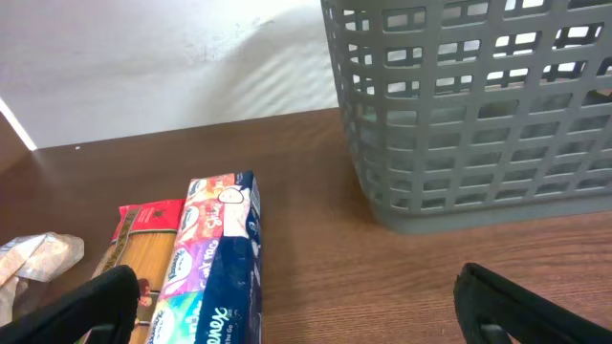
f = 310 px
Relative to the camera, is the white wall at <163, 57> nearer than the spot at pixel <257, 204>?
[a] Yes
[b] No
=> b
